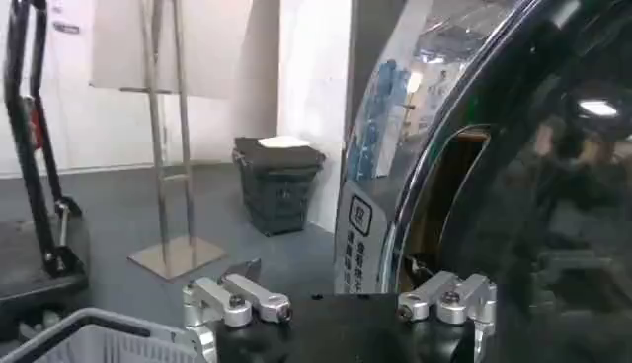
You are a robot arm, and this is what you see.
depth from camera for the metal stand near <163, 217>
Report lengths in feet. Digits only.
4.1

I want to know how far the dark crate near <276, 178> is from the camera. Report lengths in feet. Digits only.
4.7

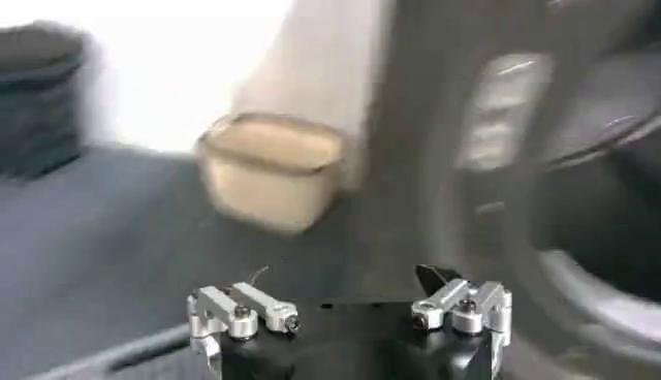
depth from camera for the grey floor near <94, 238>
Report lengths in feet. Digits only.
2.9

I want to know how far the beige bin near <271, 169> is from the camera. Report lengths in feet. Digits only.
3.2

